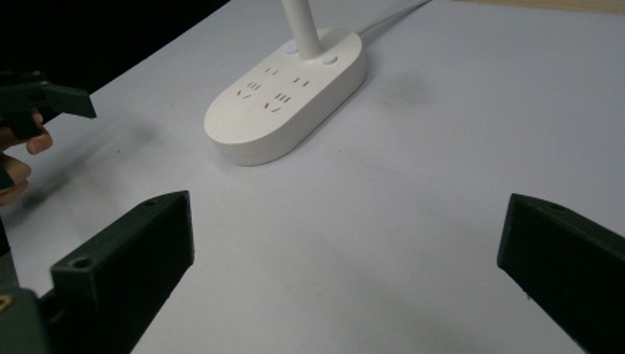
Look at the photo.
Question: distance from camera to the spot at pixel x=192, y=317?
Answer: Somewhere near 8.4 inches.

Question: Along the viewing direction, how far away is the spot at pixel x=534, y=322?
Answer: Looks like 6.2 inches.

Question: How far from the spot at pixel x=330, y=198 is the spot at pixel x=624, y=217?
Answer: approx 6.7 inches

Question: Depth estimate for the spot at pixel x=450, y=251, please.
Answer: 7.6 inches or so.

Question: So how far away from us is the spot at pixel x=330, y=198 in this picture?
Answer: 9.5 inches, roughly.

Question: Compute the norm of the vector from the spot at pixel x=450, y=251 to the spot at pixel x=192, y=317.
Answer: Just about 6.8 inches.

Question: Tell me the distance from the viewpoint to the spot at pixel x=327, y=313.
Answer: I'd estimate 7.5 inches.

